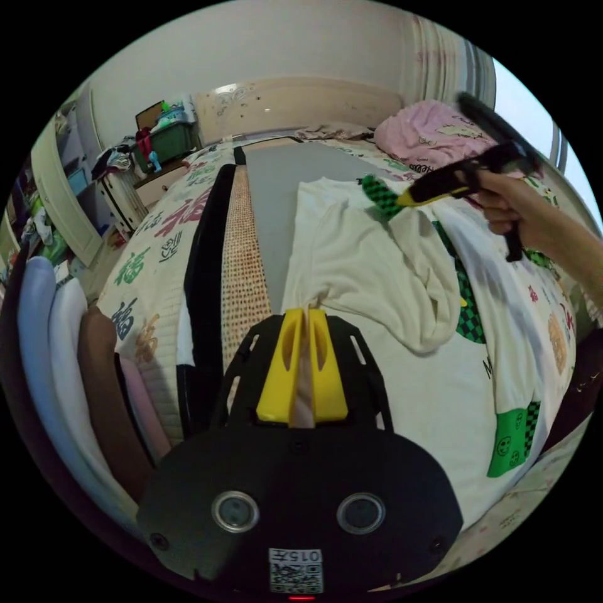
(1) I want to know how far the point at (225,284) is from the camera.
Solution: Roughly 0.265 m
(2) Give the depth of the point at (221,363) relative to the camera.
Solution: Roughly 0.202 m
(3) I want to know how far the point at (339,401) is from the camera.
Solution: Roughly 0.066 m
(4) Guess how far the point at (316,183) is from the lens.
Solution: Roughly 0.434 m
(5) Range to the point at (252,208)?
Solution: Roughly 0.397 m
